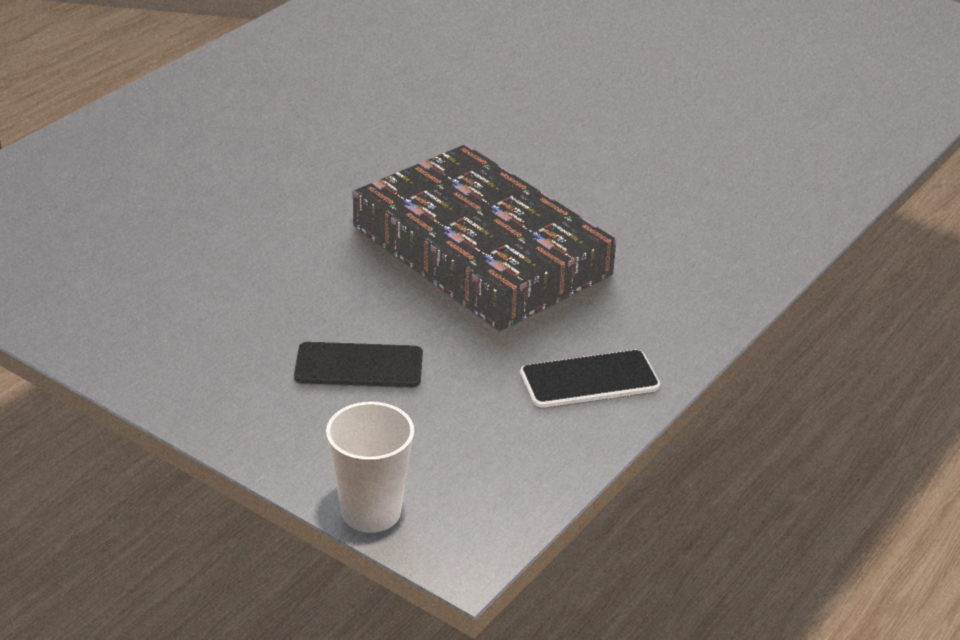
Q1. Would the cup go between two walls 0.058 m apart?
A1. nope

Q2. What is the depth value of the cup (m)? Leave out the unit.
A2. 1.59

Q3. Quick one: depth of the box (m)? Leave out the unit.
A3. 1.99

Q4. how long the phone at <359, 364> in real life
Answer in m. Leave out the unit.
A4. 0.14

